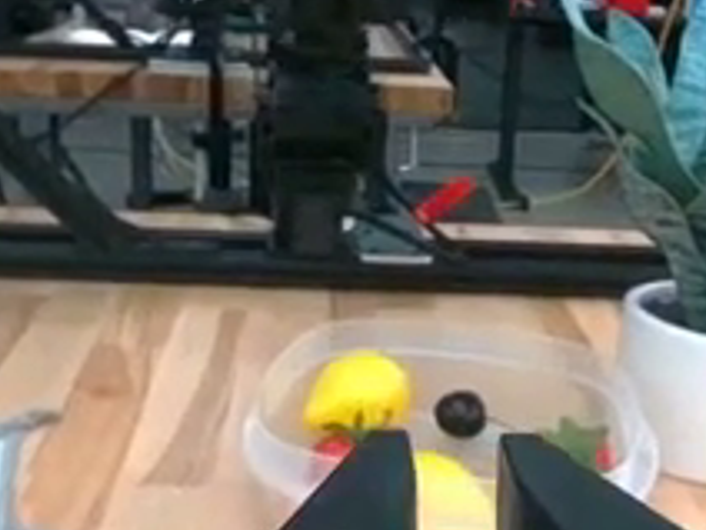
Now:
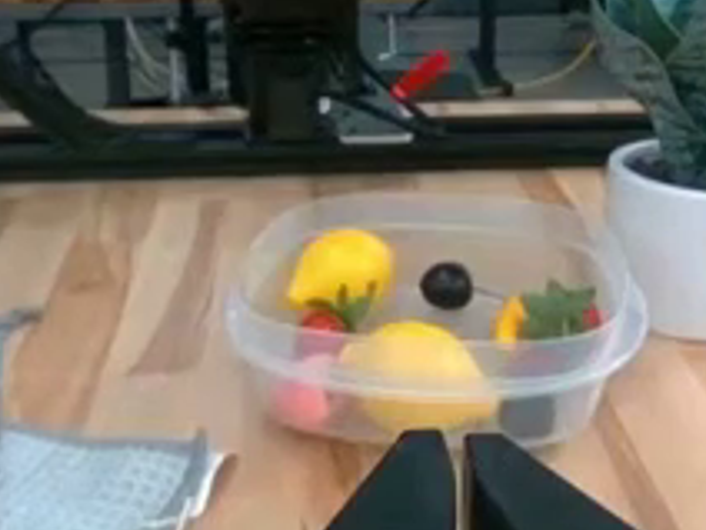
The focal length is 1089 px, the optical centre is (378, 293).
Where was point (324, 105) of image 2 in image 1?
[348, 223]
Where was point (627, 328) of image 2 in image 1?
[638, 468]
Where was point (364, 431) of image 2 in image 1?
out of view
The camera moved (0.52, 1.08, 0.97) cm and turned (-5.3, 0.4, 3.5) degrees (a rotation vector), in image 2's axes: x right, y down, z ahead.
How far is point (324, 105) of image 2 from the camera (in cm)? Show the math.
Same point in image 1: (348, 223)
Lens distortion: small
Without the rotation = (348, 223) rotated by (5.3, -0.4, -3.5) degrees = (333, 123)
Parallax in y = 123 - 105 = 18 px
Pixels from centre = 123 - 293 = -170 px
Depth = (focal length * move down - pixels from centre * move ahead) / parallax = (1089 * 1.08 - (-170) * 0.97) / 18 = (1176.12 - (-164.9)) / 18 = 1341.02 / 18 = 74.5 cm
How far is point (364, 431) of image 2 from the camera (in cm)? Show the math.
Same point in image 1: out of view, so can't triangulate
Estimated depth: about 41.3 cm
